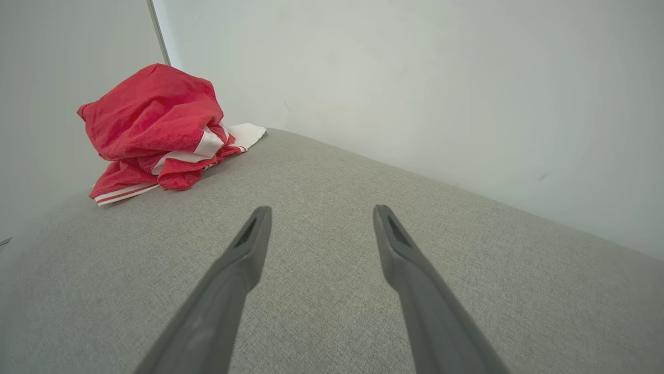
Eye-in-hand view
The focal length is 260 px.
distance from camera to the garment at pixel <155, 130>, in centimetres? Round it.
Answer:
Somewhere near 31 cm.
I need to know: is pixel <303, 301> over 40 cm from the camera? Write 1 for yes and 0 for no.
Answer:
0
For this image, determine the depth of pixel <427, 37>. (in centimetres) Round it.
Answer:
Pixel <427, 37> sits about 40 cm away.
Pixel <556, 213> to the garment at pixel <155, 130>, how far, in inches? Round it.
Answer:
Around 24 in.
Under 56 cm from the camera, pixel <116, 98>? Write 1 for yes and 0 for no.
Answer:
1
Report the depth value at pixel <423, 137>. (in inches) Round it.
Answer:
That's 19 in.
